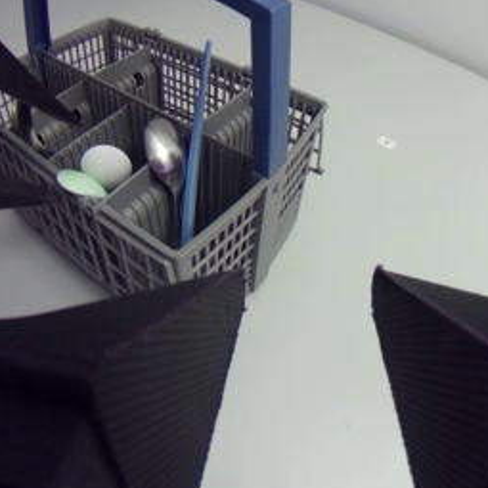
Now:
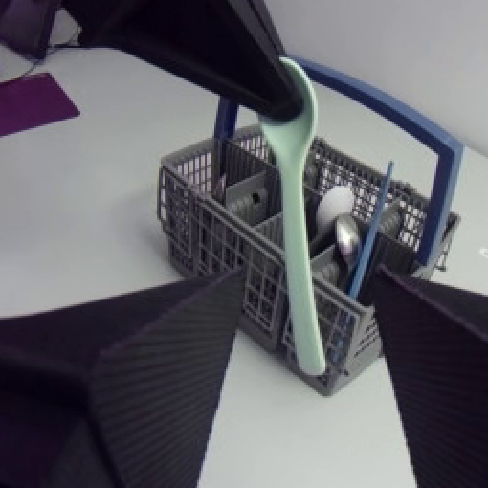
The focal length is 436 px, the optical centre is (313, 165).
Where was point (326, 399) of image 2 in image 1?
hidden
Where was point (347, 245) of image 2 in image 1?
[165, 162]
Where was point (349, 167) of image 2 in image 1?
[186, 59]
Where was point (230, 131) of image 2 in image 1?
[46, 42]
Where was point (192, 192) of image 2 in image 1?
out of view
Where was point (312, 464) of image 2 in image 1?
hidden
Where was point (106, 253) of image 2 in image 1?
out of view
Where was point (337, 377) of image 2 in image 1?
hidden
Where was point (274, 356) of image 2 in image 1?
hidden
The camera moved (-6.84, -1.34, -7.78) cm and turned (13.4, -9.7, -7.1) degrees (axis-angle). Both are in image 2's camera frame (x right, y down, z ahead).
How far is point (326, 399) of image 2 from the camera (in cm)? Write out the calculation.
In image 1: hidden, so can't triangulate
Estimated depth ≈ 31.1 cm
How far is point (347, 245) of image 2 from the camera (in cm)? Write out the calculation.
In image 1: (165, 162)
Lens distortion: too large to triangulate
Estimated depth ≈ 31.1 cm
